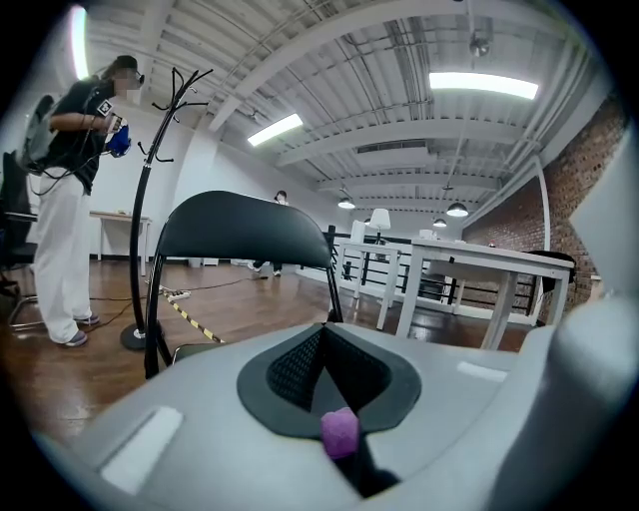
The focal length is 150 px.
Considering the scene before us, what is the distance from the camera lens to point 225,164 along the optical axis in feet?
8.507

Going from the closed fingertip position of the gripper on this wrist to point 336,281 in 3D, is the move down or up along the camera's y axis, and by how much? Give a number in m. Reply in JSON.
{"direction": "down", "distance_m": 0.245}

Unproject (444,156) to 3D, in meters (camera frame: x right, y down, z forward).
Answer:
(2.486, -1.917, 2.185)

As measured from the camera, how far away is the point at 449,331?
3.968 ft

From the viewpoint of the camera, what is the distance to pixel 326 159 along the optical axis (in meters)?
3.512

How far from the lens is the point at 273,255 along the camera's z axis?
376mm

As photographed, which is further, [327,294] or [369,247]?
[327,294]

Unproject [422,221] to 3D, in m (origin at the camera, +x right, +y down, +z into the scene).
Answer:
(3.584, -1.086, 4.615)

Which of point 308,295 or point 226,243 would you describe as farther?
point 308,295

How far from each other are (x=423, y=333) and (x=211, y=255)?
173.8cm

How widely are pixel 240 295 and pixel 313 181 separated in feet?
14.248

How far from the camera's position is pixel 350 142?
246.0cm

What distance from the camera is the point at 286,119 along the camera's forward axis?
1.690 metres

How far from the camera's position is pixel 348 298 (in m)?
1.986

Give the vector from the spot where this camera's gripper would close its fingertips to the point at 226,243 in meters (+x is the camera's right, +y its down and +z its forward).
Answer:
(-0.222, -0.074, 0.202)

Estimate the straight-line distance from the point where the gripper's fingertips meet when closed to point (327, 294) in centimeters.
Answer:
208.1

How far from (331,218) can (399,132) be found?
3.930m

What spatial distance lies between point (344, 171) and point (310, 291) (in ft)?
11.914

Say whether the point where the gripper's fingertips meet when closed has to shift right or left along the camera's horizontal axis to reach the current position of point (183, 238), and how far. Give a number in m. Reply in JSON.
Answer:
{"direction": "left", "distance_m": 0.293}

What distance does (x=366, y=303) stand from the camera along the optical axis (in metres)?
1.863

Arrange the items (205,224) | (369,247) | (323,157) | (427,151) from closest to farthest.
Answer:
(205,224) < (369,247) < (427,151) < (323,157)

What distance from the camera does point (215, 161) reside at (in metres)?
2.415

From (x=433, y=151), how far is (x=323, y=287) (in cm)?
343.8

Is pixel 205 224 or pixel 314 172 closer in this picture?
pixel 205 224

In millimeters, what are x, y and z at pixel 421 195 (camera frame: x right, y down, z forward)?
(3464, -1945, 4388)

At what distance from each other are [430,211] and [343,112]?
438.6 centimetres

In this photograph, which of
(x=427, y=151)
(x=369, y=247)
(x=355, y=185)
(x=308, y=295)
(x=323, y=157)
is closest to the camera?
(x=369, y=247)
